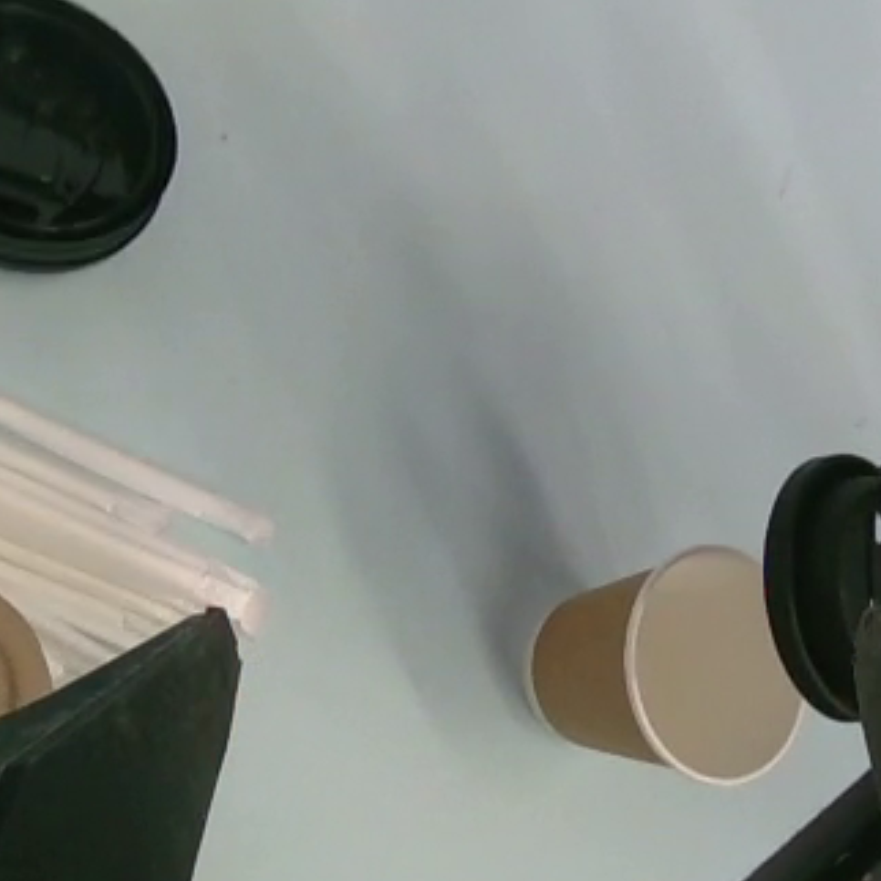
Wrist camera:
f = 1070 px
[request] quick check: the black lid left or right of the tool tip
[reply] left
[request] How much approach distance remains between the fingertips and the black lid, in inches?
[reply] 9.3 inches
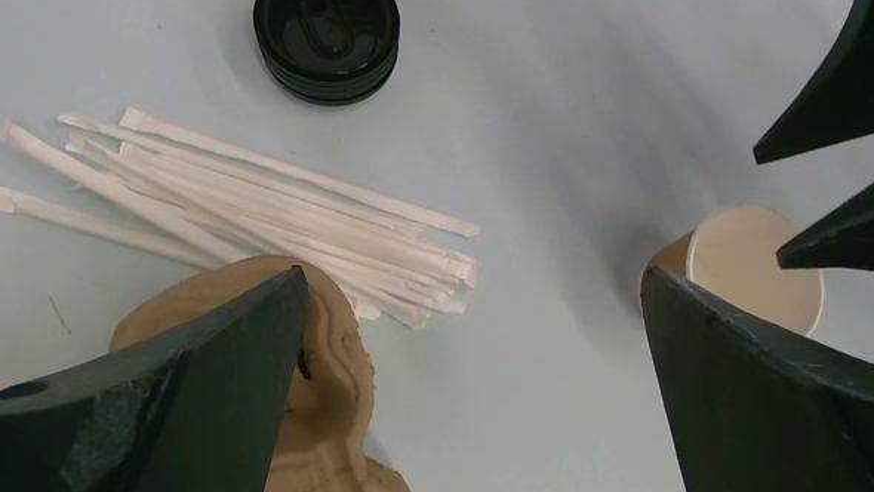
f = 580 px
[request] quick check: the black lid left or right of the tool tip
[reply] left
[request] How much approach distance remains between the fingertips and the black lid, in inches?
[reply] 10.4 inches
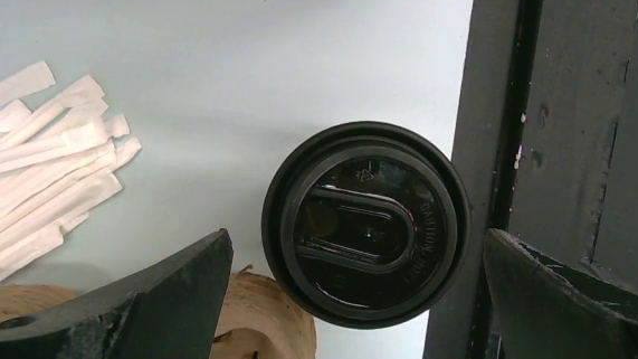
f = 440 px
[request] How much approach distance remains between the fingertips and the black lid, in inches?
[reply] 0.9 inches
